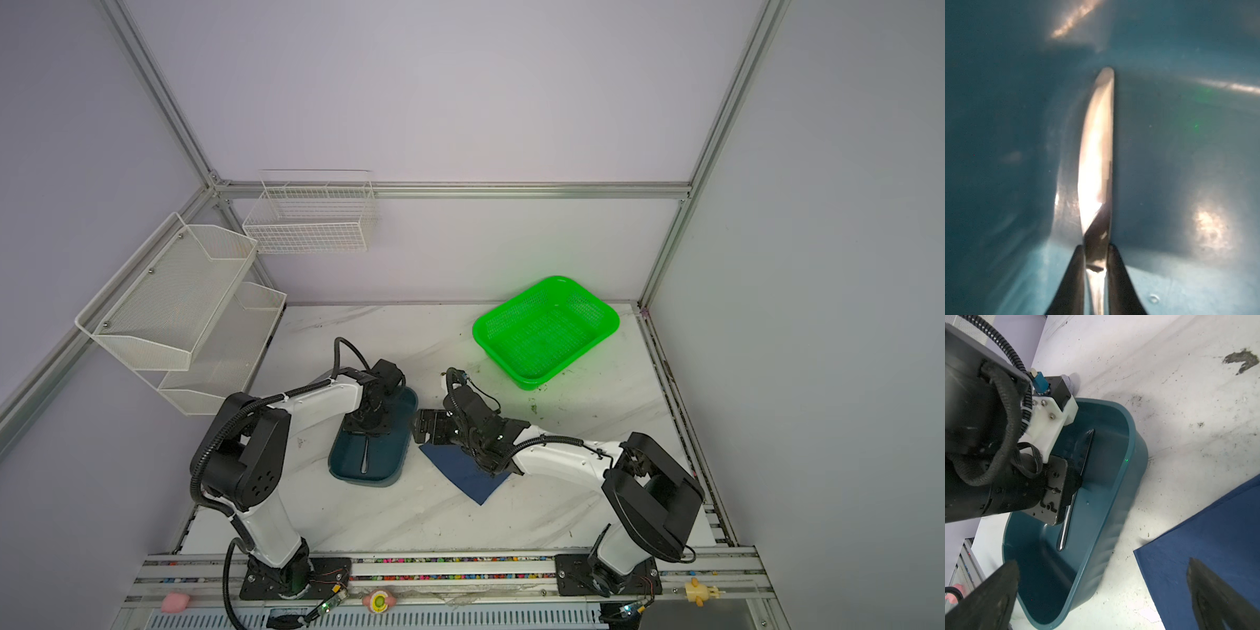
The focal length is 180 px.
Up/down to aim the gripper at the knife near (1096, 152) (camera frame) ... Up
